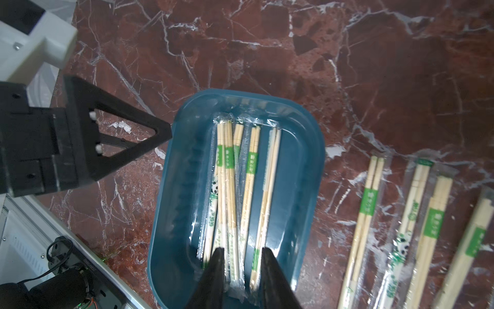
Before grasping the blue tray @ (174, 264), should you move the gripper right?
Answer: no
left or right to line up w/ the thin white stick @ (345, 292)?
Answer: right
How far do you have to raise or lower the gripper, in its own frame, to point straight at the thin white stick @ (345, 292)? A rough figure will do. Spell it out.
Answer: five inches down
In gripper-forward terms, how far away is the blue tray @ (174, 264) from the tips? A rough figure will do. Spell it out.
Answer: three inches
How far ahead along the tool axis is the thin white stick @ (345, 292) from the TCP? A rough figure will do. Spell it out.
Answer: two inches
